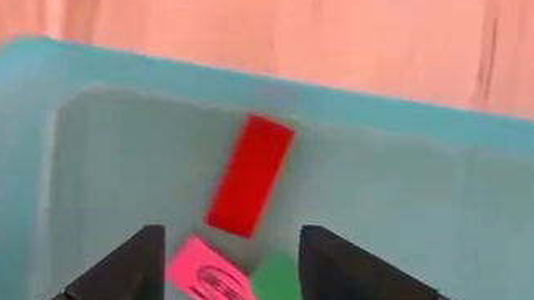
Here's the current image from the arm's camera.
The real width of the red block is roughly 2.1 centimeters.
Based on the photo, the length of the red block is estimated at 5.0 centimeters.
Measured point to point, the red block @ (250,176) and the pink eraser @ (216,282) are 4.8 centimeters apart.
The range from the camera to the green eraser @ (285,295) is 22.2 centimeters.
